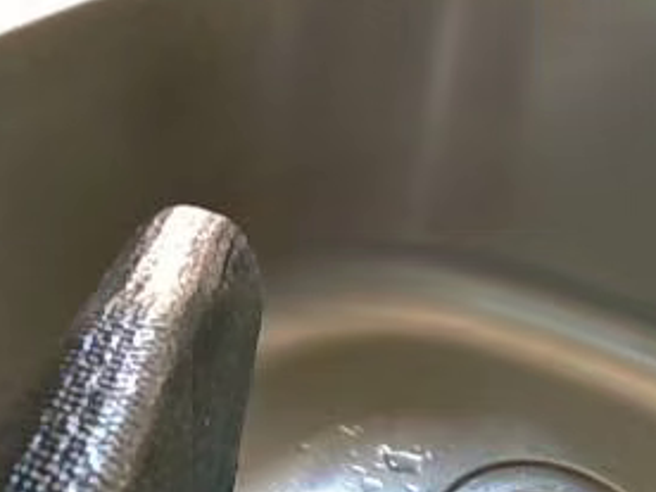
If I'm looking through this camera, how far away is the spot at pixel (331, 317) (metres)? The spot at pixel (331, 317) sits about 0.489 m away.
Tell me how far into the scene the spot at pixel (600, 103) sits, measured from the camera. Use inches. About 17.1 in from the camera.
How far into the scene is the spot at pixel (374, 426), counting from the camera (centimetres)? It's roughly 45.7 cm from the lens.
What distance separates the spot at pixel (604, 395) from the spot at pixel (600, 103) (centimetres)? ~14.4 cm
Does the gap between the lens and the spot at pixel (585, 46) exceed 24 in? No.
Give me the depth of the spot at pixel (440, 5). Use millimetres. That's 430 mm.
